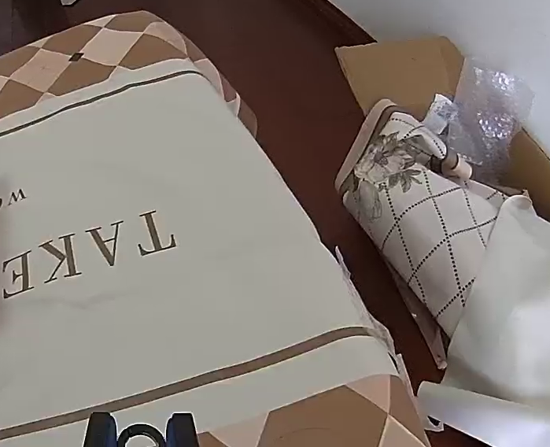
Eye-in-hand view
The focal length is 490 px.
Q: Taking the spot at (46, 392) as the closer one, how much farther is the spot at (257, 116)? Write numbers in words.
A: eighty-four centimetres
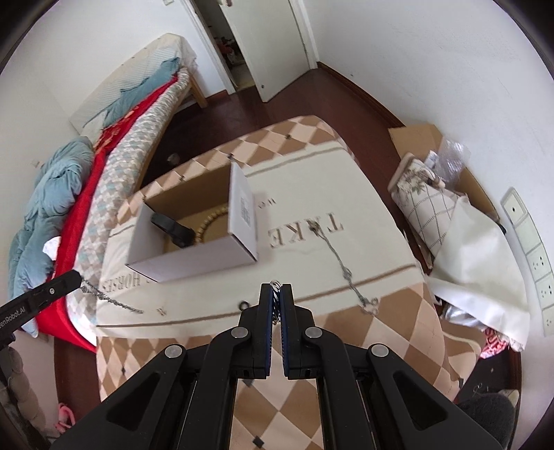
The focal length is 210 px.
Q: Taking the spot at (251, 342) as the closer one, how much farther is the spot at (153, 81)? Write numbers in words.
A: one hundred ten centimetres
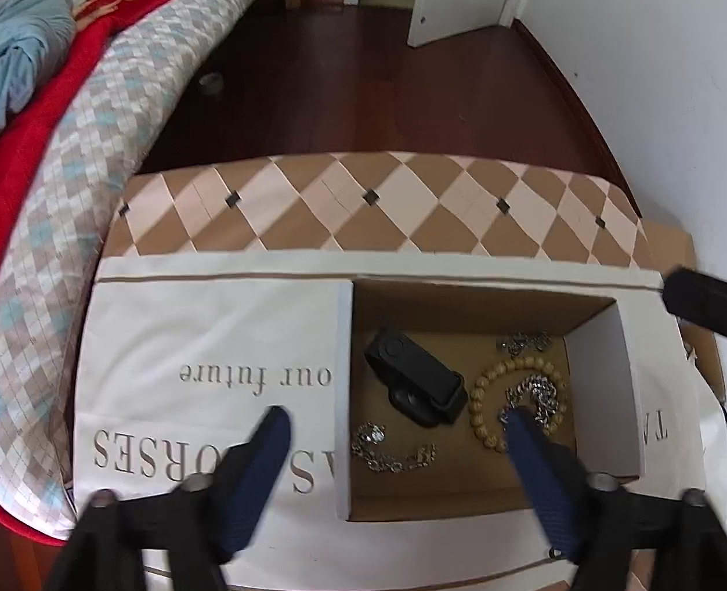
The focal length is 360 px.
Q: Taking the spot at (373, 287) as the closer one, how much farther is the spot at (673, 414)? Write numbers in words.
A: four centimetres
